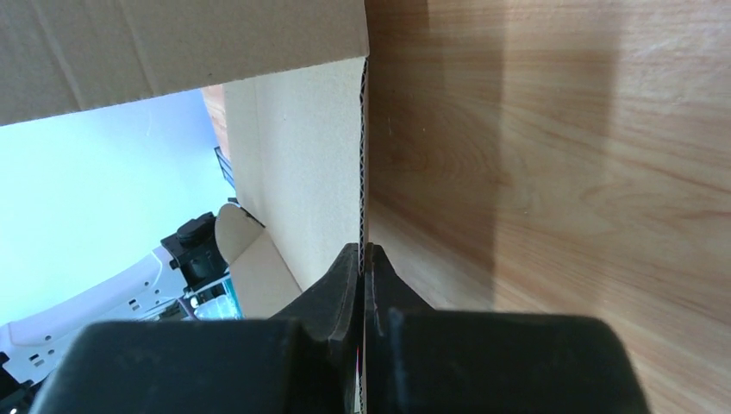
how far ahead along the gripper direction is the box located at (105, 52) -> Approx. 0.025 meters.
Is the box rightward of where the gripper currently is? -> No.
